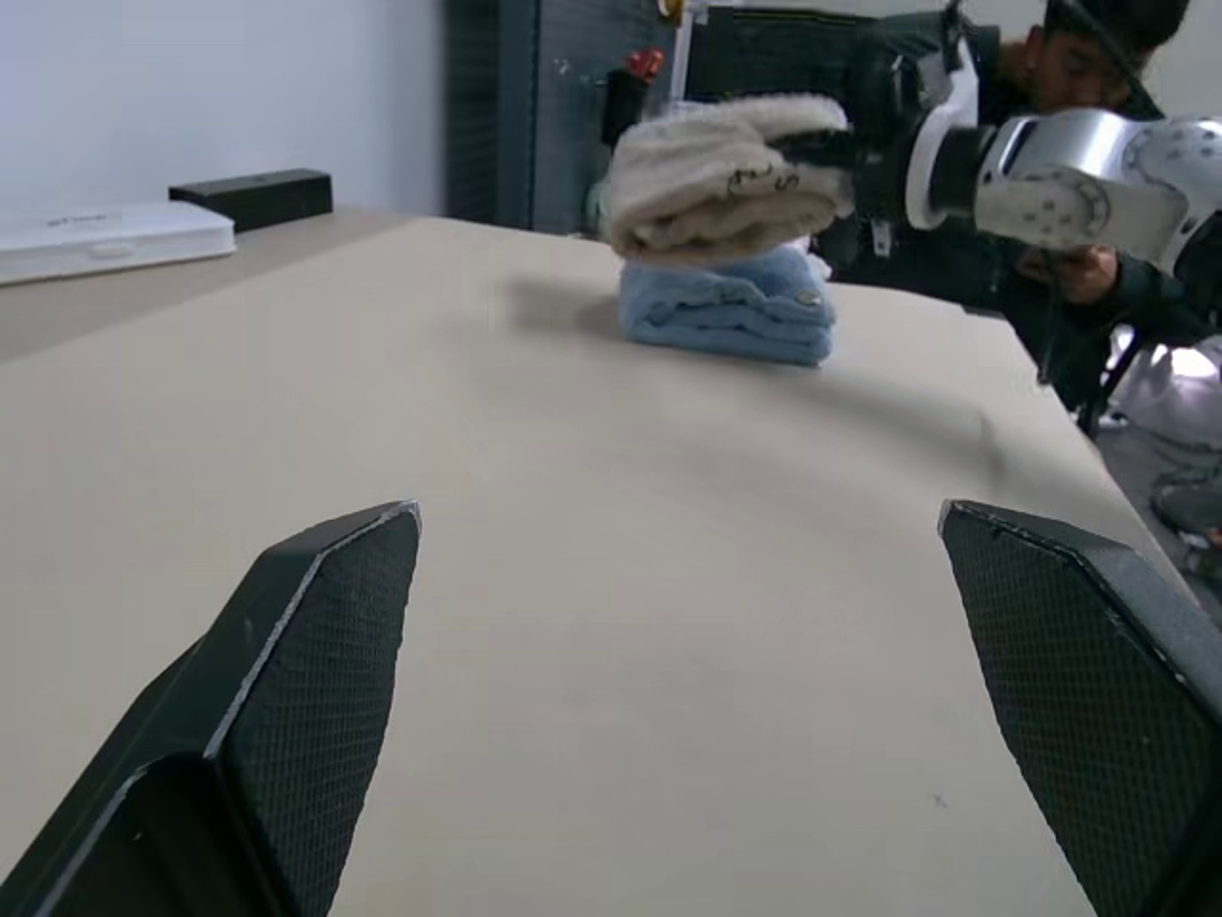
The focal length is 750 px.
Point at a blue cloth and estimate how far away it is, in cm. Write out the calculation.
Position in the image: (760, 306)
Opposite edges: (622, 293), (831, 309)
Apparent span = √((831 - 622)² + (309 - 293)²) = 210 px
Physical span ≈ 14.3 cm
Depth = focal length · physical span / apparent span = 750 · 14.3 / 210 = 51.1 cm
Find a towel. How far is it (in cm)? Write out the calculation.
Position in the image: (697, 191)
Opposite edges: (602, 203), (809, 167)
Apparent span = √((809 - 602)² + (203 - 167)²) = 210 px
Physical span ≈ 13.3 cm
Depth = focal length · physical span / apparent span = 750 · 13.3 / 210 = 47.5 cm
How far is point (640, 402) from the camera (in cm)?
42.7
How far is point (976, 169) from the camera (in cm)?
39.3
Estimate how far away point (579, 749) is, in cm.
20.3
